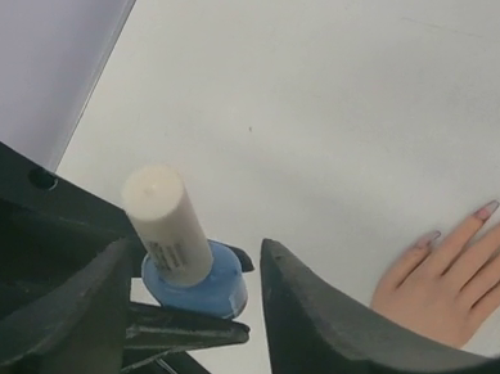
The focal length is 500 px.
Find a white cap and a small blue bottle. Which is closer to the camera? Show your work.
White cap: pixel (160, 210), depth ≈ 11.4 cm
Small blue bottle: pixel (190, 271), depth ≈ 14.4 cm
Compare the depths: 11.4 < 14.4
Closer to the camera: white cap
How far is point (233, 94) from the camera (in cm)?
63.0
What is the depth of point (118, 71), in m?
0.758
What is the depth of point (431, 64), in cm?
50.0
